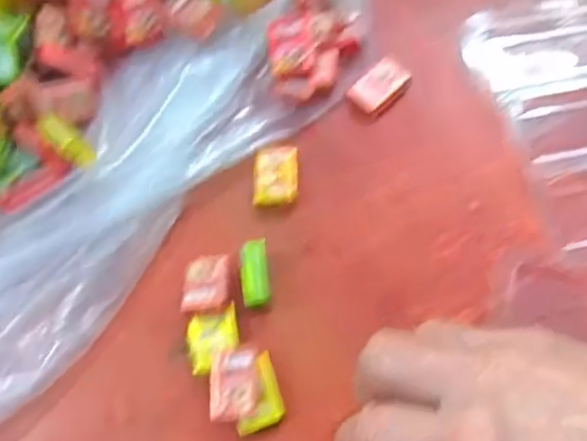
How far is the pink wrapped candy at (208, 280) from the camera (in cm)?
26.3
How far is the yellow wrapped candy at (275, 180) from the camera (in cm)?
28.4
